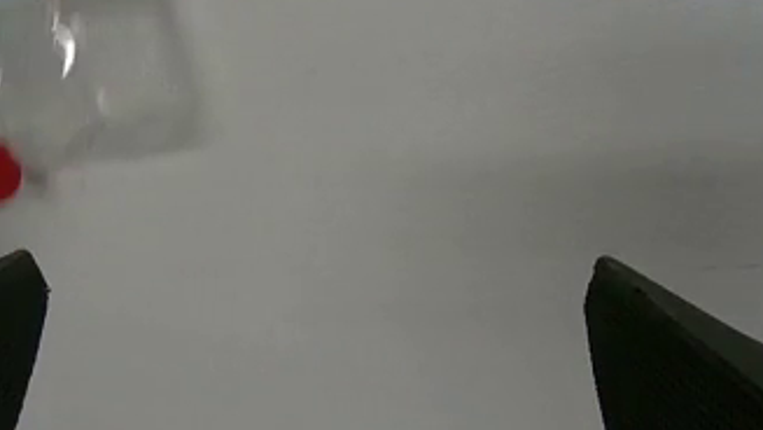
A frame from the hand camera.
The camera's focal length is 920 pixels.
In the pointing direction, the distance still to close between the jaws and the bottles near (82, 36) is 21.5 centimeters.
In this image, the bottles near (82, 36) sits on the gripper's left.
